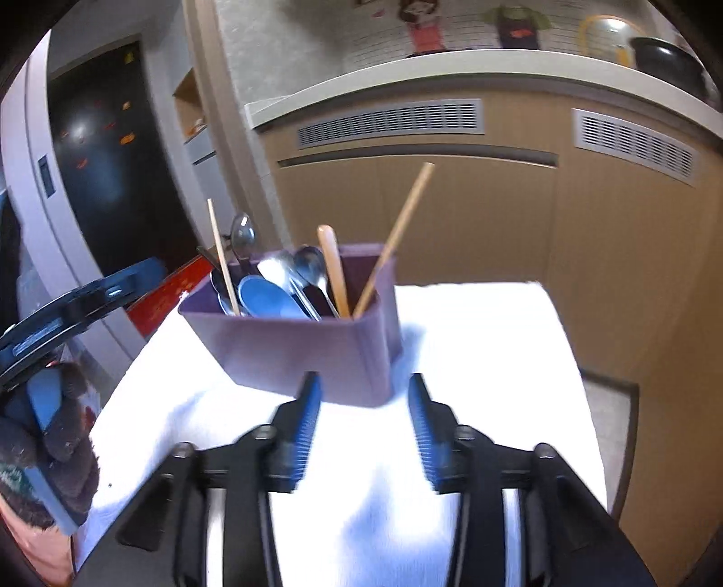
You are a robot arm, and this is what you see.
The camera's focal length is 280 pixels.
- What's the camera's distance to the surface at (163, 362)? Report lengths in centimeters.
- Approx. 32.1 cm
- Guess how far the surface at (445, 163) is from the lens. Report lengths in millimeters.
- Approx. 551 mm
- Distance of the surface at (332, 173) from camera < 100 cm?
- Yes
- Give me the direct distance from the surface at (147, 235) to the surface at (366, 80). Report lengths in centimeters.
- Approx. 213.7 cm
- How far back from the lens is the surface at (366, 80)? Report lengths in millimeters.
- Approx. 491 mm
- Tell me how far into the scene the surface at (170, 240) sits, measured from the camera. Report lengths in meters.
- Approx. 1.888 m
